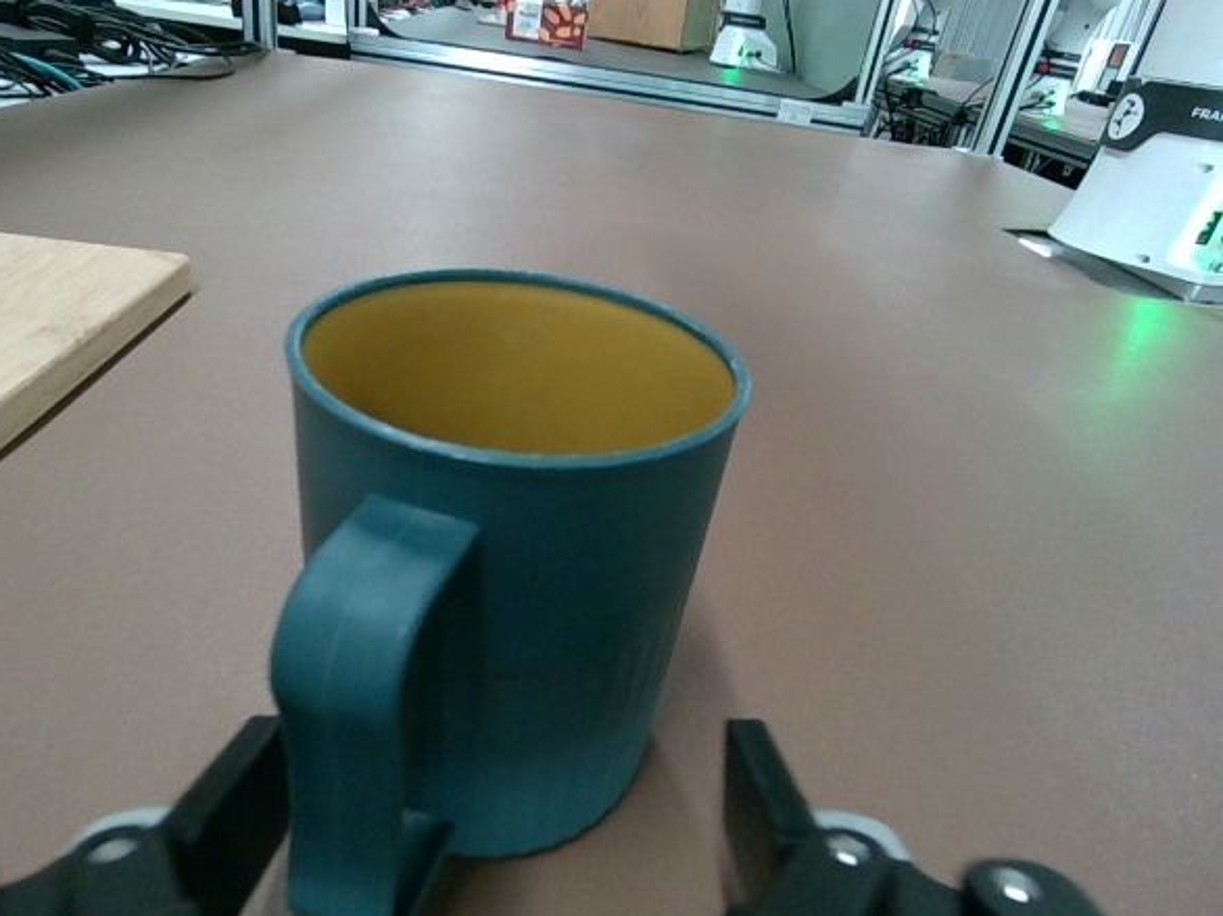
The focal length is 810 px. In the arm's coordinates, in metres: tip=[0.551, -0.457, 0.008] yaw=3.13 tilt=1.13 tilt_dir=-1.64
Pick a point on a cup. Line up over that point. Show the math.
Cup: pixel (516, 435)
Spot straight below the gripper: (504, 792)
Gap right in the picture ≈ -0.005 m
Gap up in the picture ≈ 0.051 m
Picture right, in the arm's axes = (cos(yaw), sin(yaw)) = (cos(3.13), sin(3.13)) = (-1.000, 0.012)
Picture up, in the arm's axes = (-sin(yaw), cos(yaw)) = (-0.012, -1.000)
Move = gap right × picture right + gap up × picture up = -0.005 × (-1.000, 0.012) + 0.051 × (-0.012, -1.000) = (0.004, -0.051) m
Goal = tip + move = (0.551, -0.457) + (0.004, -0.051) = (0.555, -0.508) m
Distance to move = √(0.004² + (-0.051)²) = 0.051 m
Lined up before the move (within 0.02 m)? 0.051 ≥ 0.02, so no
